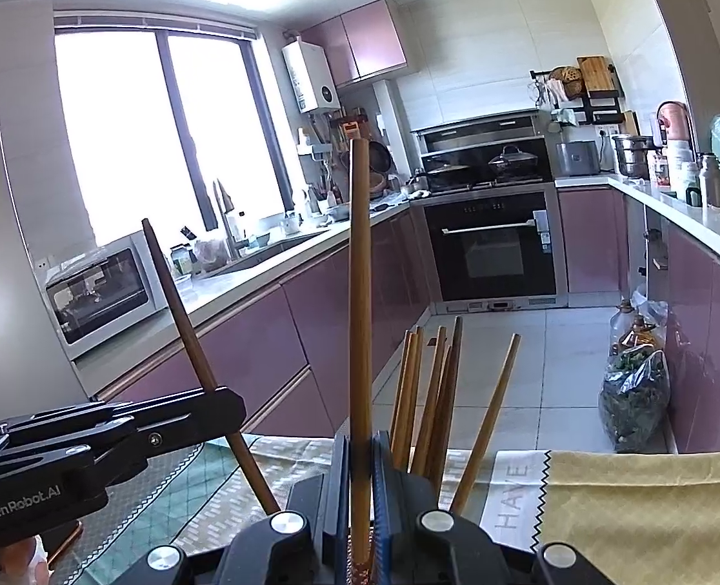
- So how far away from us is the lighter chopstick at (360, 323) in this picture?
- Roughly 11 centimetres.
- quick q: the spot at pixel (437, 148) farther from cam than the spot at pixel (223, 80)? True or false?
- true
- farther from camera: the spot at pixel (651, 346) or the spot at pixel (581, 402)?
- The spot at pixel (581, 402) is the more distant one.
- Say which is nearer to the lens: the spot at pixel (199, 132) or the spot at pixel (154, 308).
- Looks like the spot at pixel (154, 308).
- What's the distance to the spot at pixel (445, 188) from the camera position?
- 241 centimetres, roughly.
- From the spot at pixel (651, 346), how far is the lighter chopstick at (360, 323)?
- Straight line: 140 centimetres.
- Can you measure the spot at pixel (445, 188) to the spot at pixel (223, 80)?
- Best guess: 154 centimetres.
